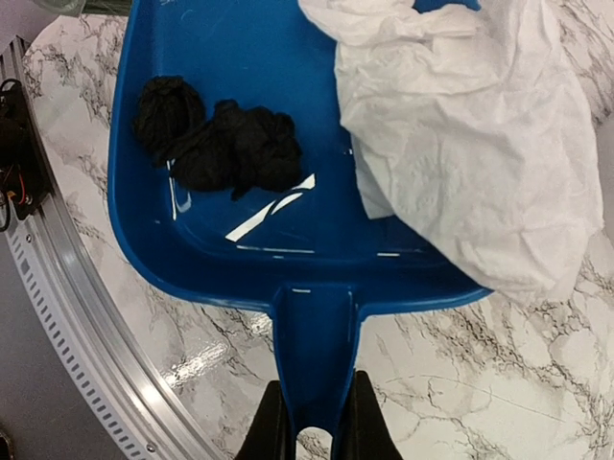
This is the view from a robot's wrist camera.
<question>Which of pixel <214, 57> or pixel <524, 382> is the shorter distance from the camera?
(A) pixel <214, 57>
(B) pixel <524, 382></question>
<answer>A</answer>
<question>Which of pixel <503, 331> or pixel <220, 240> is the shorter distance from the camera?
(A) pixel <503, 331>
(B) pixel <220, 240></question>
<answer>B</answer>
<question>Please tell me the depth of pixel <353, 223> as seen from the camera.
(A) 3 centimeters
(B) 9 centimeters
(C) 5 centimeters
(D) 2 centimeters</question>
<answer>B</answer>
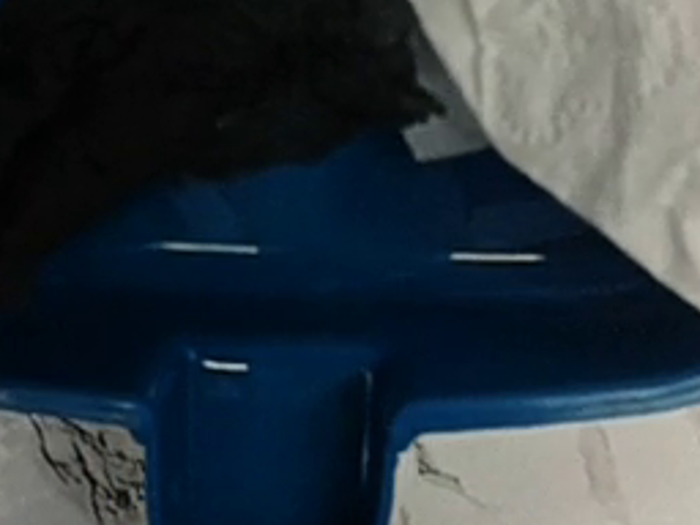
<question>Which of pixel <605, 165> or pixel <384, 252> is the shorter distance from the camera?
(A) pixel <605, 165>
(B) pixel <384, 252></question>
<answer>A</answer>
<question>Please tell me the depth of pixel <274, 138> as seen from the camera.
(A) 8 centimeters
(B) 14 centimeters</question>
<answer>A</answer>
